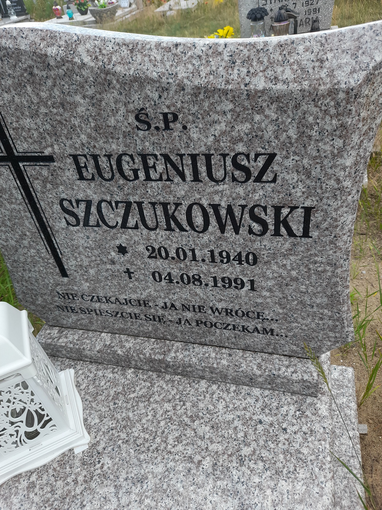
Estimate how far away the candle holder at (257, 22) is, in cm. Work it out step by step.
Edge pixels: (258, 6), (253, 37)
Actual span ≈ 21.3 cm
Apparent span = sqrt((258 - 253)^2 + (37 - 6)^2) = 31 px
Focal length ≈ 370 px
Depth = focal length * actual span / apparent span = 370 * 21.3 / 31 = 254.2 cm
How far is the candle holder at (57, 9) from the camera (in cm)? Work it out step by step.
Edge pixels: (55, 1), (58, 18)
Actual span ≈ 23.8 cm
Apparent span = sqrt((58 - 55)^2 + (18 - 1)^2) = 17 px
Depth = focal length * actual span / apparent span = 370 * 23.8 / 17 = 518.0 cm
